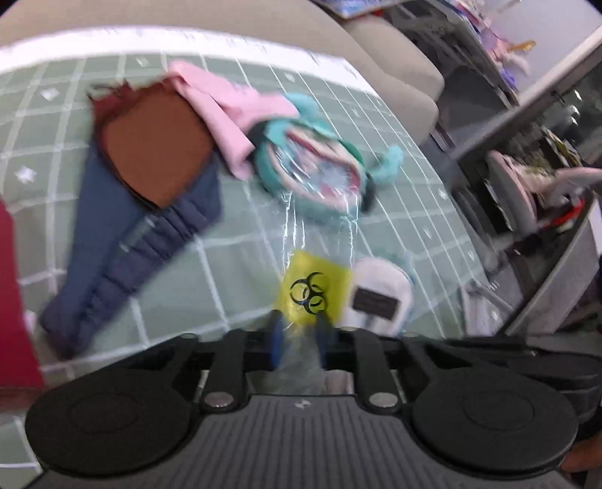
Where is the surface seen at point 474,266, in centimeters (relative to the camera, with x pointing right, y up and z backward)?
(24.8, -2.1, -35.1)

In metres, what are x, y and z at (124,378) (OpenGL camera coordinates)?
(-0.049, -0.035, -0.061)

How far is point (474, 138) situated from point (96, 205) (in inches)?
85.62

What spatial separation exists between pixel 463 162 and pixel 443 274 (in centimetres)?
194.9

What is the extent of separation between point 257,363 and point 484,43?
7.007 ft

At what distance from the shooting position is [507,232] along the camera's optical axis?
3.821ft

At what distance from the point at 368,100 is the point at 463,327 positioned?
37.2 cm

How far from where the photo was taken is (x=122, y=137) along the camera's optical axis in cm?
14.4

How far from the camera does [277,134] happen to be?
201mm

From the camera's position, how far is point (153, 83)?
178mm

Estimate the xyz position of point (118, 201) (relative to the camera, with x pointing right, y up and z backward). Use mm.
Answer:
(-107, 29, -136)

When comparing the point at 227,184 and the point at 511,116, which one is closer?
the point at 227,184

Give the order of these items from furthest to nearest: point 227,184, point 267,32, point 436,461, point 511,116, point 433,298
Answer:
point 511,116 > point 267,32 > point 433,298 > point 227,184 > point 436,461

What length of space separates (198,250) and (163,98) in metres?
0.13

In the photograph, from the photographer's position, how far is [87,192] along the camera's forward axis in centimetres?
12.8

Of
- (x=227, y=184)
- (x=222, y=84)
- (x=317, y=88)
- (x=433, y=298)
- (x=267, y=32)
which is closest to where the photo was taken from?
(x=227, y=184)

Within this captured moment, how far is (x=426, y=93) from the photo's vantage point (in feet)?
2.49

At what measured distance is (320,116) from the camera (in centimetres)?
30.6

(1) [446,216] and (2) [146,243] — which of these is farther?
(1) [446,216]

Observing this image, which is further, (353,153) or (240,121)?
(353,153)

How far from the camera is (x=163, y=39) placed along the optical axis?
237 mm

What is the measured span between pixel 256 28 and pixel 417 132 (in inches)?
25.75

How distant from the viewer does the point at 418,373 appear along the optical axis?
7.1cm
